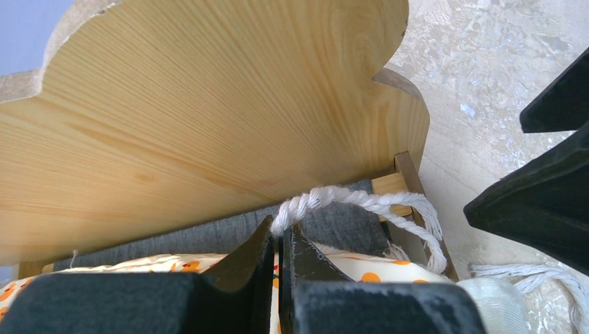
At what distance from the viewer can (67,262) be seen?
11.09 inches

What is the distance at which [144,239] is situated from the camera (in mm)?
280

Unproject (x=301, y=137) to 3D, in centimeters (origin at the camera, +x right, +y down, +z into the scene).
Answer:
(0.1, -1.5, 13.9)

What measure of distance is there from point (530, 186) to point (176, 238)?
24.4cm

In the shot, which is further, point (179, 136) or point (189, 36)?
point (179, 136)

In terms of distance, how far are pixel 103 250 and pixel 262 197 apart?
173 mm

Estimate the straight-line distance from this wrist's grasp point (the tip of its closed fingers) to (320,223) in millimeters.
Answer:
73

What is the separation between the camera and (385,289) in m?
0.033

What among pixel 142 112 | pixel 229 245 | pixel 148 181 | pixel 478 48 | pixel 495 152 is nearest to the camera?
pixel 142 112

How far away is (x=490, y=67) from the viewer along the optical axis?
0.287 meters

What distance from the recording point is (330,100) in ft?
0.374

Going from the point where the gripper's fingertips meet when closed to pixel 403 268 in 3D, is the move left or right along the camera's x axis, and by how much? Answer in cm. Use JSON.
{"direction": "right", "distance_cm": 5.6}

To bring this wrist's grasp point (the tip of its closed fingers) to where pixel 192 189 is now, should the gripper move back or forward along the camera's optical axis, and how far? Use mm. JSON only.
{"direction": "forward", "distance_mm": 30}

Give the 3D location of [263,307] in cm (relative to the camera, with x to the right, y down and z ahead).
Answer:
(-0.9, 3.4, 7.4)

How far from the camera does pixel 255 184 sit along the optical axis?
0.191 metres

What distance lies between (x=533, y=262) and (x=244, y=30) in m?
0.282

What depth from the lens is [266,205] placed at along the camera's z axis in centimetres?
25.0

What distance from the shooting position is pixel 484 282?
0.460ft

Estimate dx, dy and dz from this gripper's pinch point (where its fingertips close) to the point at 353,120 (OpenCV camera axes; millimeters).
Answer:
(32, -46, -15)

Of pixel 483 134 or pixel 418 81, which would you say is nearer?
pixel 483 134

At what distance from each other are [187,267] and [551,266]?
271 millimetres

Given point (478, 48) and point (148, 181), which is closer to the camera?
point (148, 181)

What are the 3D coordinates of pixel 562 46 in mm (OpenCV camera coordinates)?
(242, -113, 272)

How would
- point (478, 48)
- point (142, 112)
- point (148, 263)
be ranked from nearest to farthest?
1. point (142, 112)
2. point (148, 263)
3. point (478, 48)

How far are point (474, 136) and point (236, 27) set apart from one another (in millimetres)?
270

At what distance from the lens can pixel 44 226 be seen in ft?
0.627

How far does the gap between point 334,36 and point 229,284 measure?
6.9cm
